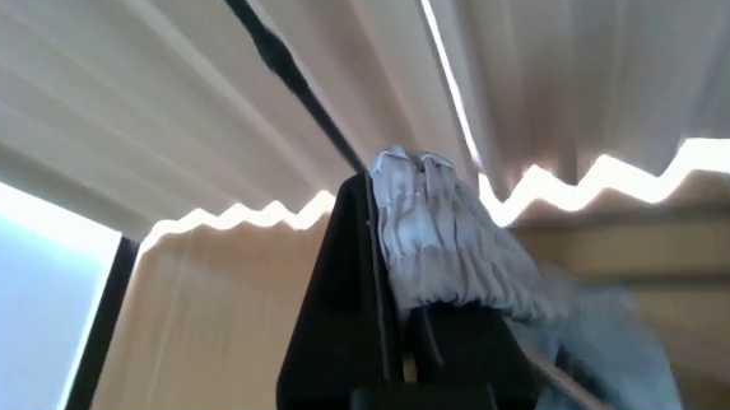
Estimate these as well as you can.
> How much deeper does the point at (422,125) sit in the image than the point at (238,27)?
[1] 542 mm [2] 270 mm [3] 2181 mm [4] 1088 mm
2
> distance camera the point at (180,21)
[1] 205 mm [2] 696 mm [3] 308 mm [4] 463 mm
2
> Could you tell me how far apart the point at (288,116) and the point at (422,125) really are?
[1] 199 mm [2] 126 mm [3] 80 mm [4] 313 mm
4
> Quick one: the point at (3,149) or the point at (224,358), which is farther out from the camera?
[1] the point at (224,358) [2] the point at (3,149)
1
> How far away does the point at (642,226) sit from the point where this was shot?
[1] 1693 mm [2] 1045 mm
2
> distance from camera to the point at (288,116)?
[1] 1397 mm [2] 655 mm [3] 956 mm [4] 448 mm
3
